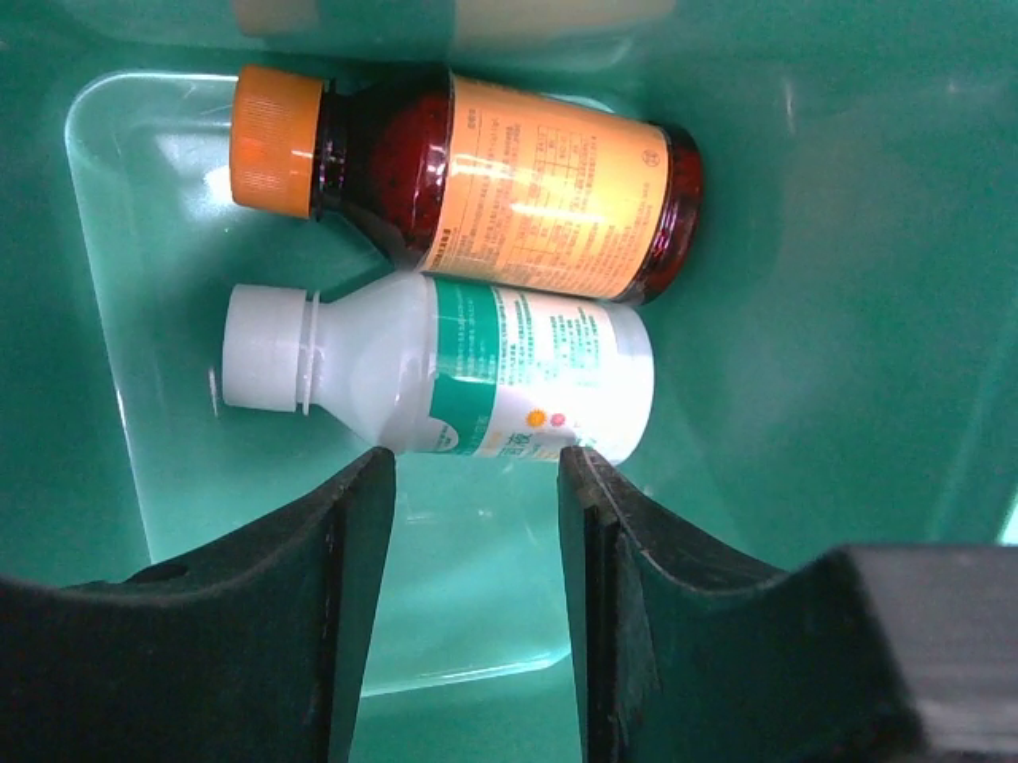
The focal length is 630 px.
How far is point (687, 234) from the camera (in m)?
0.141
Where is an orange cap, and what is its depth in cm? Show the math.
Pixel: (277, 104)
Edges: (266, 208), (280, 72)
Apparent size = sqrt((280 - 266)^2 + (208 - 72)^2) = 137 px
Actual size ≈ 2.7 cm
Distance = focal length * actual size / apparent size = 630 * 2.7 / 137 = 12.4 cm
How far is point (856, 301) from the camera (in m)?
0.105
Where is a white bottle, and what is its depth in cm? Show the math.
Pixel: (430, 364)
Edges: (223, 354), (652, 374)
Apparent size = sqrt((652 - 223)^2 + (374 - 354)^2) = 429 px
Actual size ≈ 9.8 cm
Distance = focal length * actual size / apparent size = 630 * 9.8 / 429 = 14.4 cm
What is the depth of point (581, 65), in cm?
14.2
